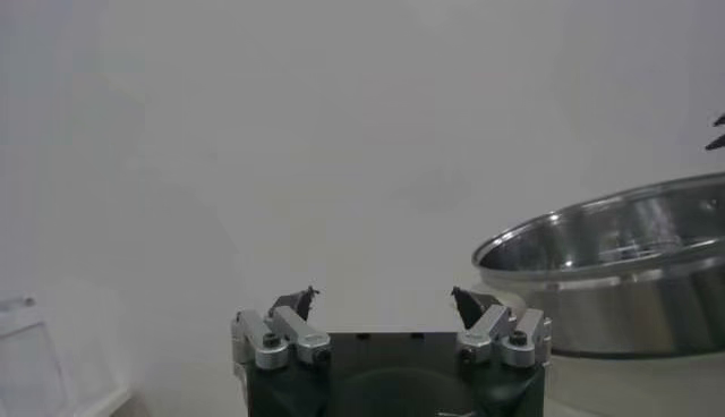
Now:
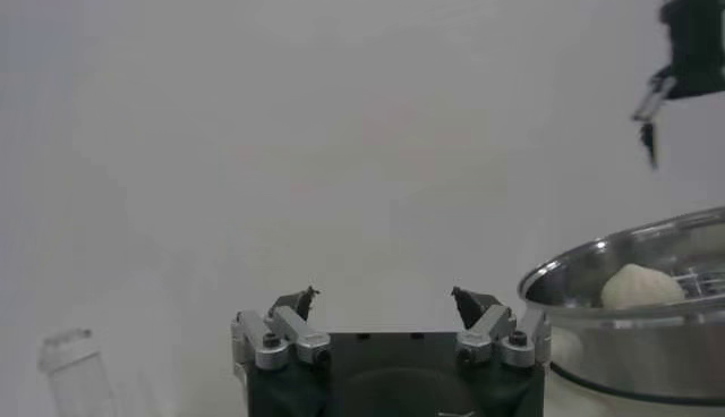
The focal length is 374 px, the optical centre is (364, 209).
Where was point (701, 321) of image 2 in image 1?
[635, 280]
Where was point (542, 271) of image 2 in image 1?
[497, 241]
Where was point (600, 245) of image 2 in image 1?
[554, 217]
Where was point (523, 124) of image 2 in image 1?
[488, 98]
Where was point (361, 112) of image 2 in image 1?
[327, 79]
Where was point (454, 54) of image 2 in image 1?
[423, 24]
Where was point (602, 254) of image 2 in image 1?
[554, 226]
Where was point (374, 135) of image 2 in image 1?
[339, 103]
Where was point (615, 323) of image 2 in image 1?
[559, 285]
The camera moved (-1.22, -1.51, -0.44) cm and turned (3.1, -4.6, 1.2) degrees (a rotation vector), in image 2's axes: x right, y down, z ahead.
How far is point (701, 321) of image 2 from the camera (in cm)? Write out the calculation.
Same point in image 1: (635, 280)
Lens distortion: small
Corrected for the turn = (635, 280) rotated by (-3.1, 4.6, -1.2) degrees = (689, 300)
Disparity in y = 300 - 321 = -21 px
Pixels from centre = 300 - 209 = 91 px
Depth = (focal length * move down - pixels from centre * move ahead) / disparity = (374 * (-1.51) - 91 * (-0.44)) / (-21) = (-564.74 - (-40.04)) / (-21) = -524.7 / (-21) = 25.0 cm
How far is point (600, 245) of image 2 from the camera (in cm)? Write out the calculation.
Same point in image 1: (554, 217)
Lens distortion: small
Corrected for the turn = (554, 217) rotated by (-3.1, 4.6, -1.2) degrees = (594, 234)
Disparity in y = 234 - 245 = -11 px
Pixels from centre = 234 - 209 = 25 px
Depth = (focal length * move down - pixels from centre * move ahead) / disparity = (374 * (-1.51) - 25 * (-0.44)) / (-11) = (-564.74 - (-11)) / (-11) = -553.74 / (-11) = 50.3 cm
